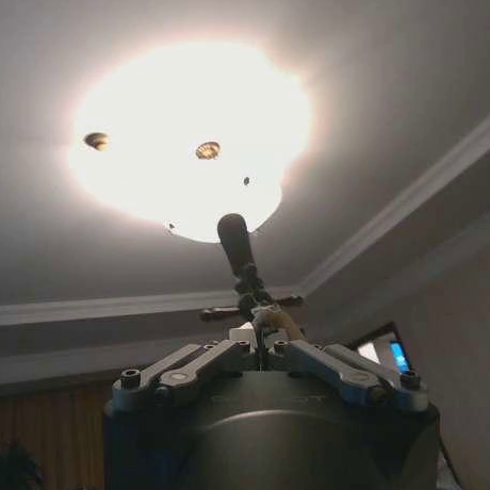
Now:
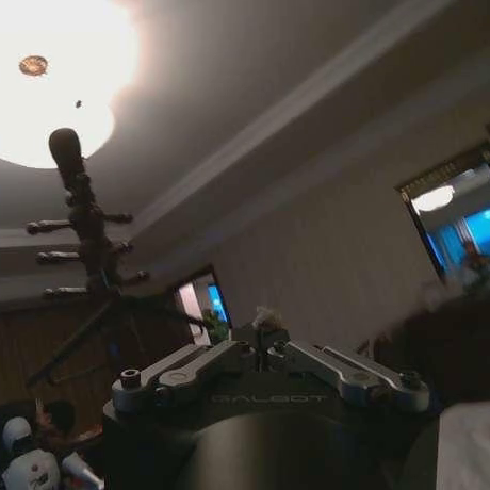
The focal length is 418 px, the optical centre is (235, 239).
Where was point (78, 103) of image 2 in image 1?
[246, 180]
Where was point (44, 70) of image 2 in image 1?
[216, 153]
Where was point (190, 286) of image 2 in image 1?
[370, 344]
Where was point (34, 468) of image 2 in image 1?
out of view
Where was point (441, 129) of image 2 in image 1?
out of view
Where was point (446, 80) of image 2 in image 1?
out of view
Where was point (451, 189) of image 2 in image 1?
out of view
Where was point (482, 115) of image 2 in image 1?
out of view
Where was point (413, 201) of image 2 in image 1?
out of view
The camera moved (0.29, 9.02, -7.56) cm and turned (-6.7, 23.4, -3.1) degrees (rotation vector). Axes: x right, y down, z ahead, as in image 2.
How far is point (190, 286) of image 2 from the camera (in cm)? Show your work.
Same point in image 1: (370, 344)
Lens distortion: small
Corrected for the turn = (370, 344) rotated by (6.7, -23.4, 3.1) degrees = (189, 292)
Shift in y = 292 − 286 = 6 px, too small to triangulate
Depth ≈ 532.6 cm
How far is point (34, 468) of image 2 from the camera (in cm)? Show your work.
Same point in image 1: out of view, so can't triangulate
Depth ≈ 232.8 cm
